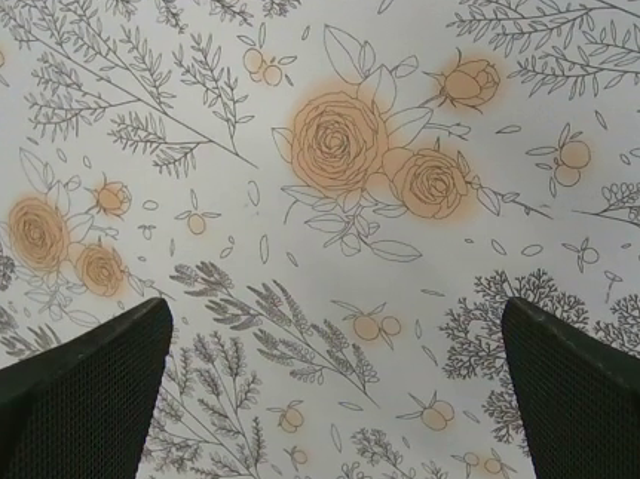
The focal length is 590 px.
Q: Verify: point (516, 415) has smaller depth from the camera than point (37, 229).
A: yes
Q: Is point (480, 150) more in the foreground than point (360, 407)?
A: yes
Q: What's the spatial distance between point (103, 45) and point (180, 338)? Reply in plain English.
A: Roughly 140 millimetres in a straight line.
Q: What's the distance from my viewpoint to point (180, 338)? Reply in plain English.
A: Point (180, 338) sits about 284 millimetres away.
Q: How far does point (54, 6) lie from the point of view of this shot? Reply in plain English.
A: Roughly 268 millimetres.
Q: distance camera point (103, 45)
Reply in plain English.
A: Point (103, 45) sits about 263 millimetres away.
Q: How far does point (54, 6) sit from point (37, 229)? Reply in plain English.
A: It comes to 110 millimetres.
